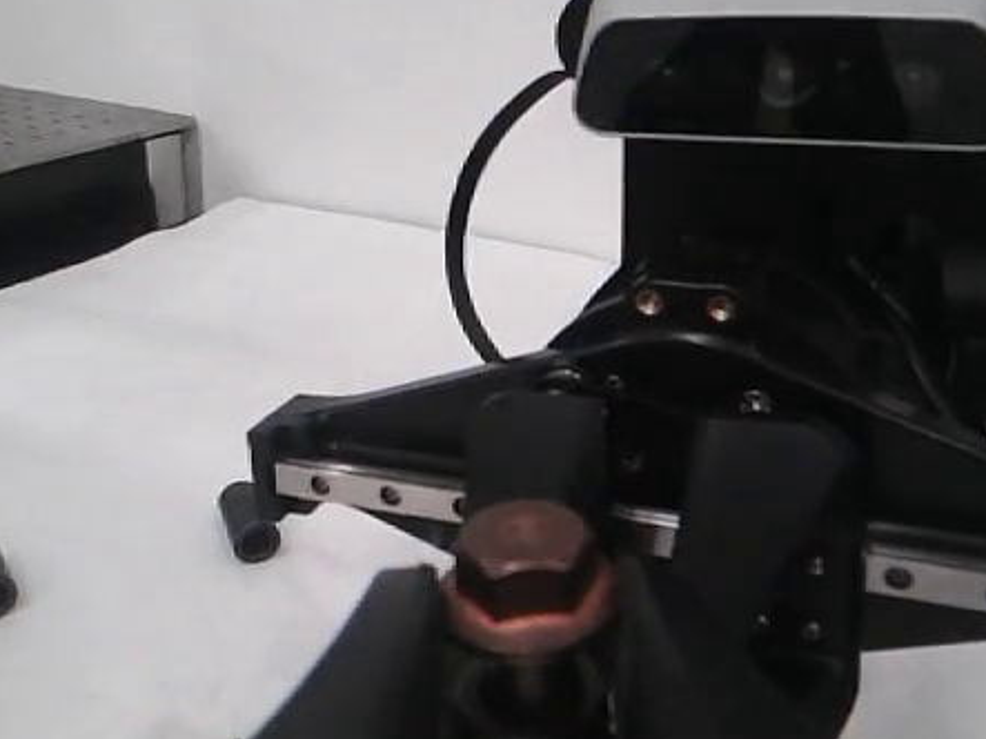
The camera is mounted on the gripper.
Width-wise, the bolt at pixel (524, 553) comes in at 0.6 inches.
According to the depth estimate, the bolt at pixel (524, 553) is 4.4 inches from the camera.
